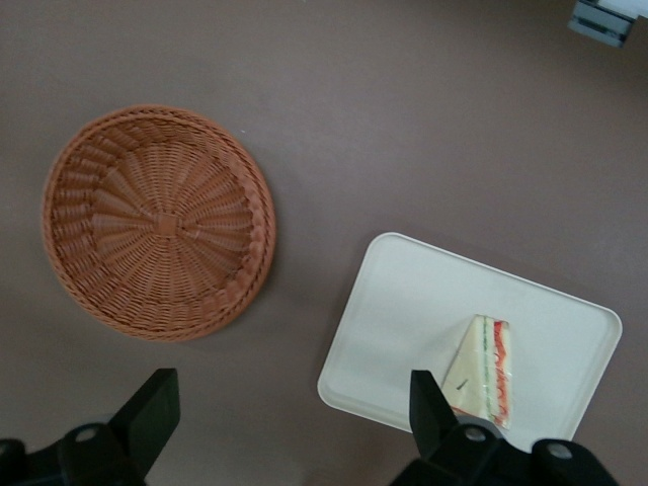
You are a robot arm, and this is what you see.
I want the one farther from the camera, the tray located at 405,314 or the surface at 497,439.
the tray located at 405,314
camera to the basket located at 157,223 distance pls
52.6 cm
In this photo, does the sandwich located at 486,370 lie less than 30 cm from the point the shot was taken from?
no
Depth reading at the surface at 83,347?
56.1 cm
